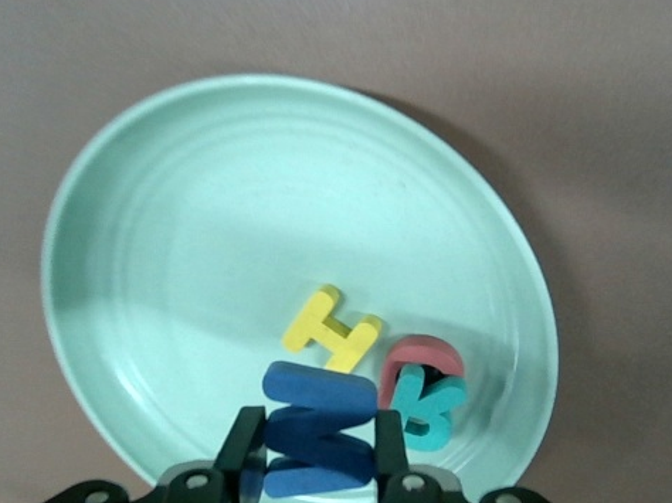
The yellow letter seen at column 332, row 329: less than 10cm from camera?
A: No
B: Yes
A
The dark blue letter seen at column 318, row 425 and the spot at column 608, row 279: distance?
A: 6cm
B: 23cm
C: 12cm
C
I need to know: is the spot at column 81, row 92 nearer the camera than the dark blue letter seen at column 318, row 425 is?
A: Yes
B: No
B
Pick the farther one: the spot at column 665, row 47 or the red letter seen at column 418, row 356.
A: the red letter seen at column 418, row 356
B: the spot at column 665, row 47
A
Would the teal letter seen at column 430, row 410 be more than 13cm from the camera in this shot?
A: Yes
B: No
A
